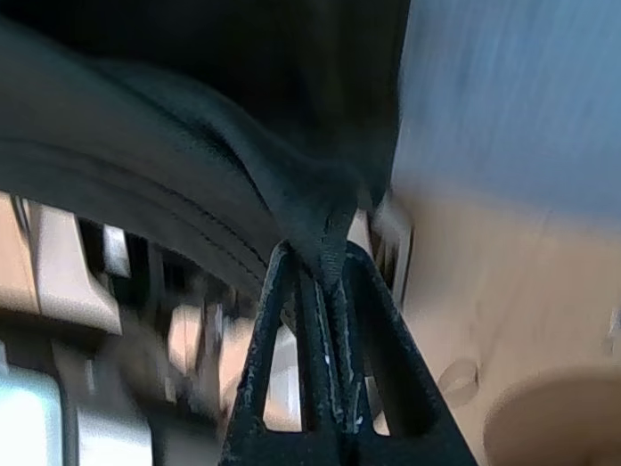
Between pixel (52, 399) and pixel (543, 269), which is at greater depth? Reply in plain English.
Pixel (543, 269), by depth.

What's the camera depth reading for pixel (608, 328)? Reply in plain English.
Around 92.7 cm.

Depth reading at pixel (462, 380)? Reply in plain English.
106.0 cm from the camera.

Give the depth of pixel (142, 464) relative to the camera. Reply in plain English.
Close to 35.3 cm.

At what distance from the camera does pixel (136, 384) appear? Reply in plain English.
I'd say 39.5 cm.

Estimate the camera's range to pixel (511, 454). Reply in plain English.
I'd say 110.4 cm.

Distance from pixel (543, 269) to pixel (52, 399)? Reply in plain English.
roughly 75.2 cm

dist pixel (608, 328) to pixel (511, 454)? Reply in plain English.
approx 33.4 cm

